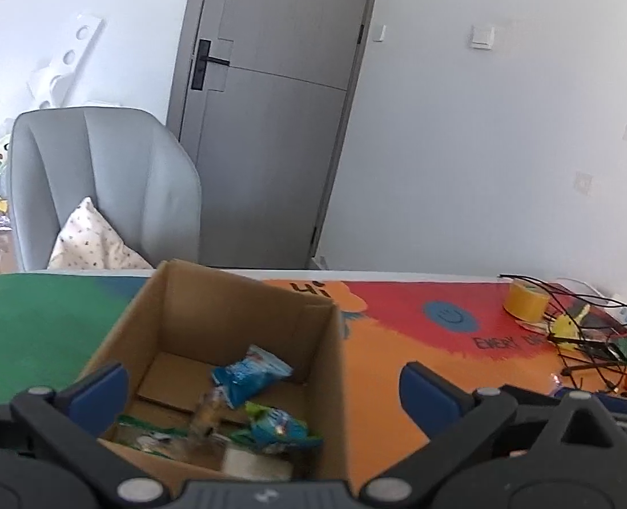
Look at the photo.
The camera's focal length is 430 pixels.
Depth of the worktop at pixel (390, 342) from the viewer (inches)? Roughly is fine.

21 in

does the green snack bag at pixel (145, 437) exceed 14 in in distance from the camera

No

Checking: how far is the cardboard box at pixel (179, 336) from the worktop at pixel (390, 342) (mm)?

268 mm

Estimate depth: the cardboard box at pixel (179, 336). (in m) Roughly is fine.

0.38 m

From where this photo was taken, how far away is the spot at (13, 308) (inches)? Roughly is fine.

15 in

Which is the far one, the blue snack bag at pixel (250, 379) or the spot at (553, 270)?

The spot at (553, 270)

